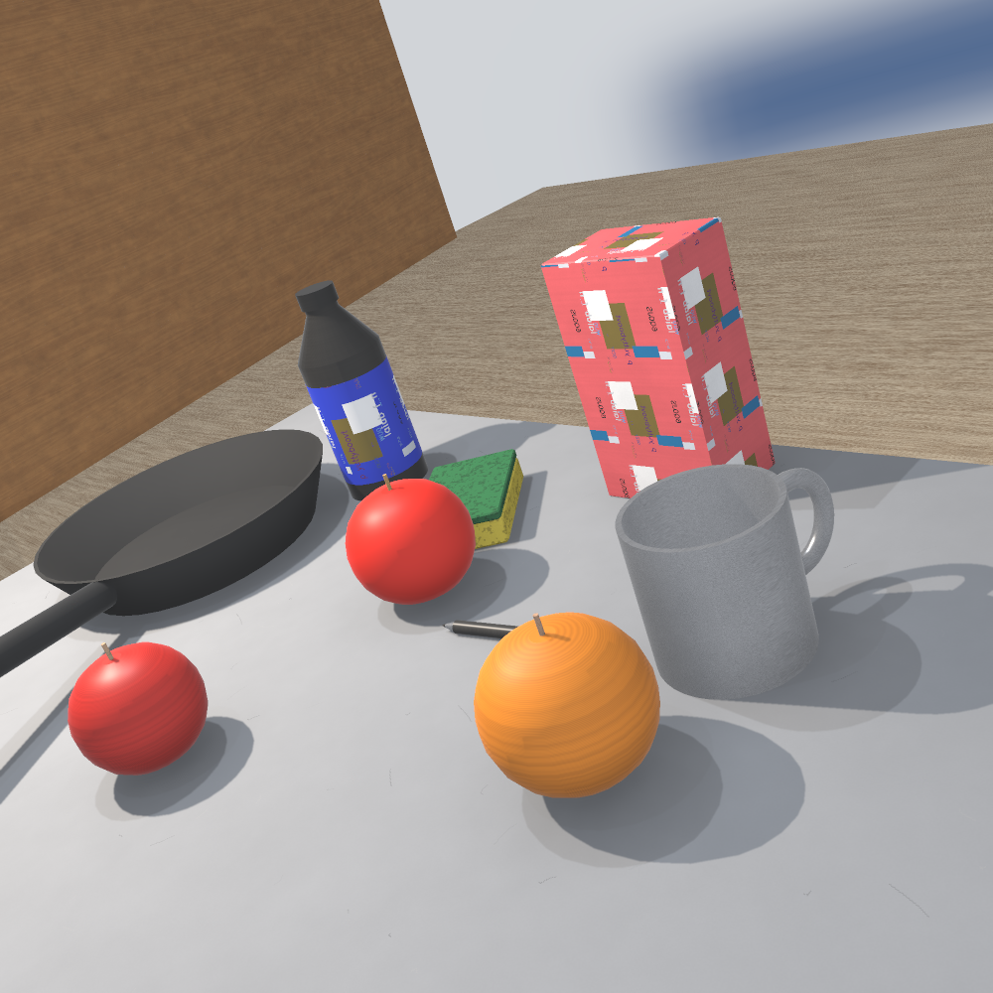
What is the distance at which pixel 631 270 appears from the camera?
1.973 feet

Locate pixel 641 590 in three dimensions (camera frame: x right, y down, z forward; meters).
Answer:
(0.067, 0.043, 0.491)

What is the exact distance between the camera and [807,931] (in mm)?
369

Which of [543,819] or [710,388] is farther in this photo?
[710,388]

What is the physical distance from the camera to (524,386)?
11.458 ft

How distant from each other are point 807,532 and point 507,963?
1.005 feet

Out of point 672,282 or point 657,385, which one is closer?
point 672,282

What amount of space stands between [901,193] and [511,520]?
155.55 inches

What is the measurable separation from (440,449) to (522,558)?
0.239 meters

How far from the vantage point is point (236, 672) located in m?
0.659

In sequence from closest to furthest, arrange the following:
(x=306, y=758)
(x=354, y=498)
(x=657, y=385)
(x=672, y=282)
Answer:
(x=306, y=758), (x=672, y=282), (x=657, y=385), (x=354, y=498)

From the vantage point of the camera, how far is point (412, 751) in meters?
0.531

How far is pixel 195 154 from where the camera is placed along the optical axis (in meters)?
4.679

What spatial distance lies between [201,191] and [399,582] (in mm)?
4491

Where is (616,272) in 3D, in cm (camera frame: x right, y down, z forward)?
(6.9, -12.9, 61.0)

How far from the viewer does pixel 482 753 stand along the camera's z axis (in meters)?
0.513

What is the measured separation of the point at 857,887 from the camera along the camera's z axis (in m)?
0.379
